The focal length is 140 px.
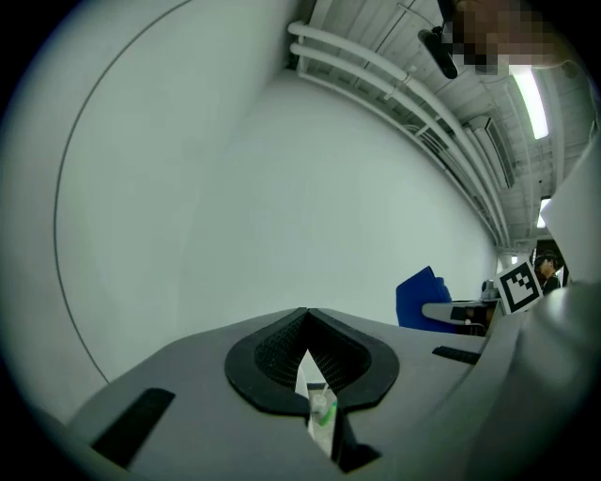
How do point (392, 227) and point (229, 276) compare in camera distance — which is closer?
point (229, 276)

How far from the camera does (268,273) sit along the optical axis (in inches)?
31.77

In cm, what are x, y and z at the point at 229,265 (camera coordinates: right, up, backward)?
(-42.0, -15.0, -75.5)

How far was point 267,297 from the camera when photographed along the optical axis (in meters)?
0.81

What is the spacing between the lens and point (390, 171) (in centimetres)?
99.2

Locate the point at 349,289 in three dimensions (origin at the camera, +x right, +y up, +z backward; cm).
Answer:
(32.6, -35.0, -92.3)

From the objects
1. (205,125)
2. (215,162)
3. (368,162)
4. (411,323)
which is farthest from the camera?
(368,162)

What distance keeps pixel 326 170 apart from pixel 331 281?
734mm

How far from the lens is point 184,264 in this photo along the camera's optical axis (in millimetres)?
688

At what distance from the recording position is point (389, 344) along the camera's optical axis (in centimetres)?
5.6

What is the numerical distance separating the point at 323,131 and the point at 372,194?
587 mm

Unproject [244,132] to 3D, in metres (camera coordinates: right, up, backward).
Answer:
(-0.378, 0.696, -0.758)

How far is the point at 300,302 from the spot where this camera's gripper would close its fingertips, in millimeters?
818

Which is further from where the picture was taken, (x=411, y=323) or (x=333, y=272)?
(x=333, y=272)

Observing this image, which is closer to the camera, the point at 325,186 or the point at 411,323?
the point at 411,323

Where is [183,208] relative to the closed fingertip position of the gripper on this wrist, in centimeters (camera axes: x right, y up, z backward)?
(-57.1, 20.2, -43.6)

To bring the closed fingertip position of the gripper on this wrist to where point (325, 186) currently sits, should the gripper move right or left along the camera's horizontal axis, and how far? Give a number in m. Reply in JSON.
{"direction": "right", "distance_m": 0.139}

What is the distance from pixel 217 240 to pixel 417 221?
5.086 ft

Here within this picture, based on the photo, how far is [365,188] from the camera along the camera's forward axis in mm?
941

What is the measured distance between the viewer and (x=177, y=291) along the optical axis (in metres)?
0.65

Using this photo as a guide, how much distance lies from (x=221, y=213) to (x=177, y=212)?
253 mm

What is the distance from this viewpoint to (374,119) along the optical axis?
0.96 meters

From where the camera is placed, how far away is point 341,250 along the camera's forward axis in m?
0.91

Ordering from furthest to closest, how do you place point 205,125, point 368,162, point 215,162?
point 368,162
point 215,162
point 205,125

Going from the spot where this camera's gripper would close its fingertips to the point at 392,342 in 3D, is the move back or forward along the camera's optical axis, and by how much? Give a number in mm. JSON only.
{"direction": "back", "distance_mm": 53}

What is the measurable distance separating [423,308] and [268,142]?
3.454 feet

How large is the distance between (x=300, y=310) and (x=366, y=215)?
0.98m
